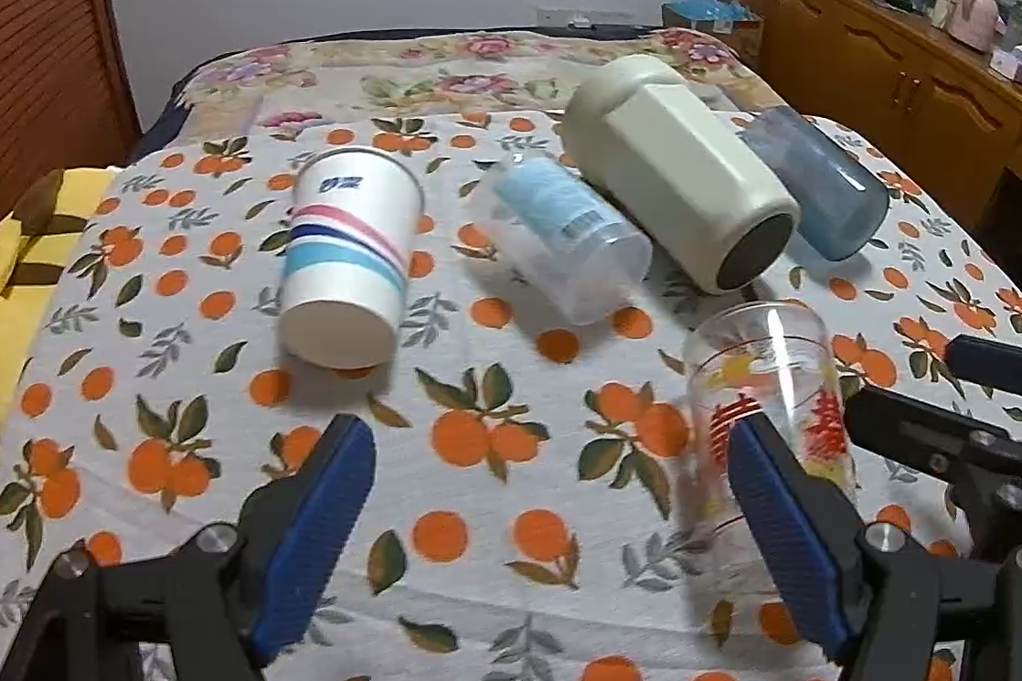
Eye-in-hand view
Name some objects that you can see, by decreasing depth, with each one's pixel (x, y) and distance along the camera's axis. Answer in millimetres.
- wooden cabinet: [863, 87]; 1484 mm
- floral blanket: [287, 88]; 1014 mm
- blue plastic cup: [842, 204]; 306 mm
- clear plastic cup: [582, 253]; 242 mm
- white paper cup: [356, 210]; 230 mm
- clear plastic cup: [775, 359]; 188 mm

